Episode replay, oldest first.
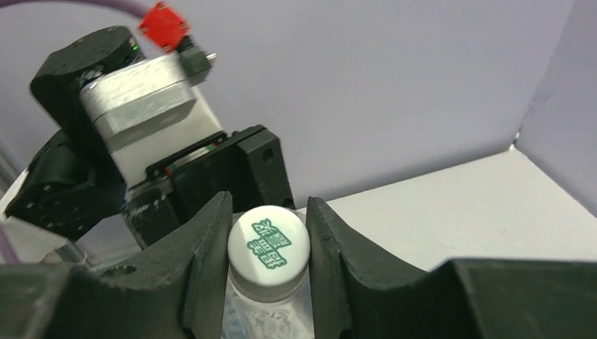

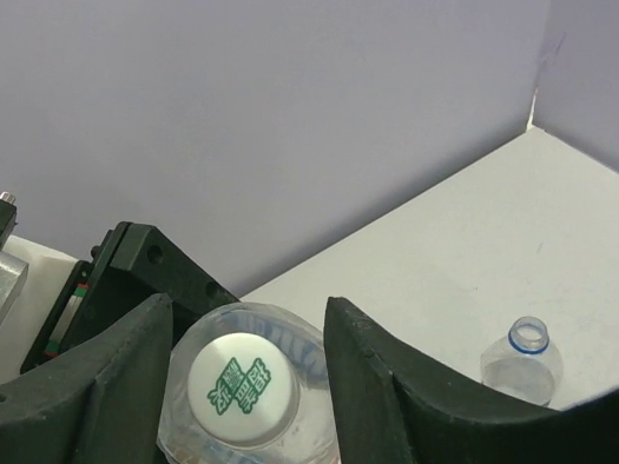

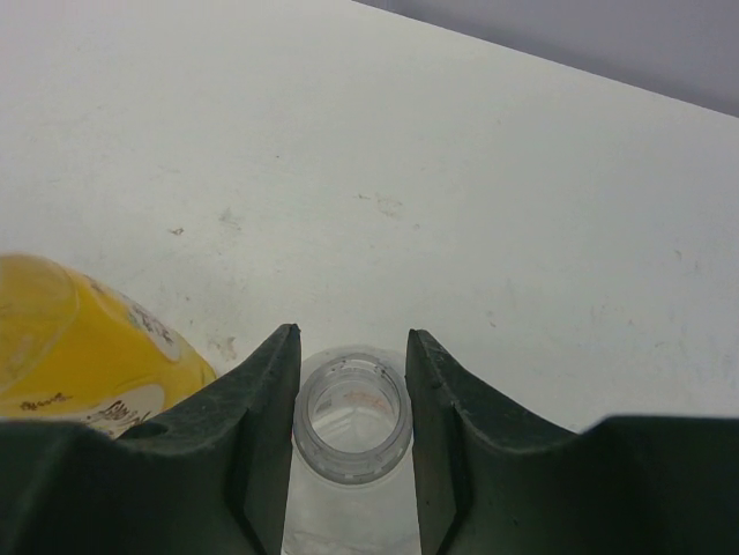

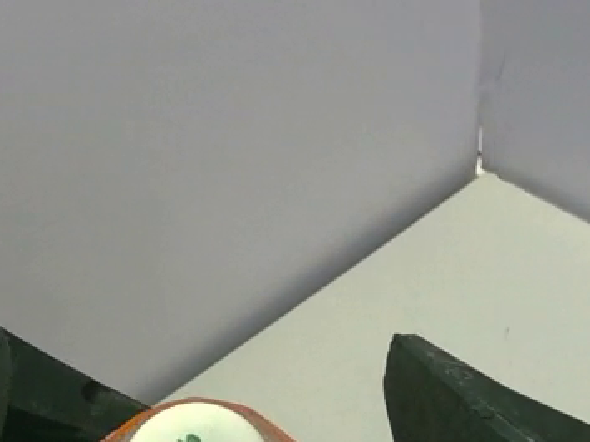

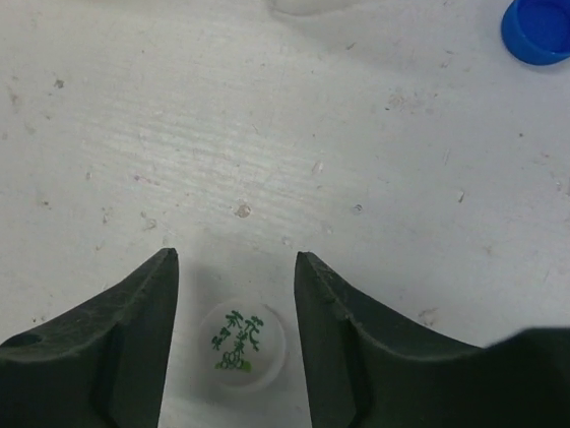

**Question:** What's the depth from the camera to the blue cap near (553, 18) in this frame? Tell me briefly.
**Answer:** Its depth is about 170 millimeters.

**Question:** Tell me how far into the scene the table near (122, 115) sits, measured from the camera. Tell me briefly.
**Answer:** Its depth is about 176 millimeters.

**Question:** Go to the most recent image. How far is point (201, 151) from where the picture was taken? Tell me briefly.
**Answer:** 175 millimeters.

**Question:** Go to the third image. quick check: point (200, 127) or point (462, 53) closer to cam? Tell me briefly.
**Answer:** I'd say point (200, 127).

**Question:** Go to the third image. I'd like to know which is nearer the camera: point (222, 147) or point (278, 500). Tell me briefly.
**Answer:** Point (278, 500) is closest.

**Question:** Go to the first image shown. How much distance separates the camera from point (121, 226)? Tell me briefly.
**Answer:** It's roughly 727 millimeters from the lens.

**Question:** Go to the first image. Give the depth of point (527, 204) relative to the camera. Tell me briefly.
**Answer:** The depth is 814 millimeters.

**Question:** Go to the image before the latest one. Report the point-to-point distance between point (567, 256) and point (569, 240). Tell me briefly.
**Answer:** Best guess: 26 millimeters.

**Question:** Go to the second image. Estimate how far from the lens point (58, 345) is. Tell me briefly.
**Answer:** It's about 185 millimeters away.

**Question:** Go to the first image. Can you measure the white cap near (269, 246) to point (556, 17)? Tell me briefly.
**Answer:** That's roughly 832 millimeters.

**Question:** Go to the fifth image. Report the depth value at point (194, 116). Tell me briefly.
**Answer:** Estimated at 176 millimeters.

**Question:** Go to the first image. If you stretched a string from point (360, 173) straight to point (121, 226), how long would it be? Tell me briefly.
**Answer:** Best guess: 517 millimeters.

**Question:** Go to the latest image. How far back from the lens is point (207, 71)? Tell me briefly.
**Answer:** Roughly 178 millimeters from the viewpoint.

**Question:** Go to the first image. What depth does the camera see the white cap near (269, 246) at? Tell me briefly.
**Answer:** 122 millimeters, roughly.

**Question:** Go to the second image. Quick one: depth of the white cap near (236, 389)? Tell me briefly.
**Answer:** About 142 millimeters.

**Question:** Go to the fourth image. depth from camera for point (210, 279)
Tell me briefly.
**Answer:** Looks like 774 millimeters.

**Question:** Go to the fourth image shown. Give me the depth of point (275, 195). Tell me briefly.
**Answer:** I'd estimate 781 millimeters.

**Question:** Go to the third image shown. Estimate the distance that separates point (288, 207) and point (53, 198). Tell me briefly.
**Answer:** About 172 millimeters, straight-line.

